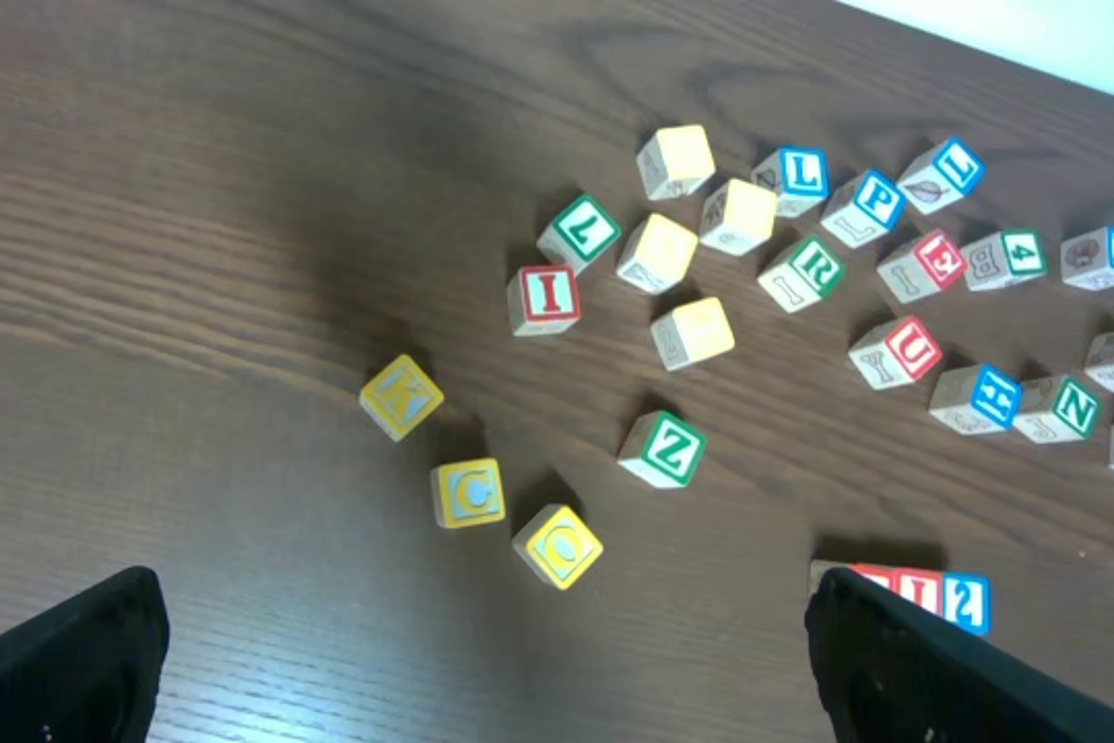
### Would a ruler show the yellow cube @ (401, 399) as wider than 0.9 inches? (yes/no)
yes

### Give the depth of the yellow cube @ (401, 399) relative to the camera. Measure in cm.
about 32.5 centimetres

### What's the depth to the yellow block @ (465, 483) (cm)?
about 32.3 centimetres

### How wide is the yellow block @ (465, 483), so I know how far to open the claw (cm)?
about 3.3 centimetres

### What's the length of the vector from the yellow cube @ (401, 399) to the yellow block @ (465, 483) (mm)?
about 51 millimetres

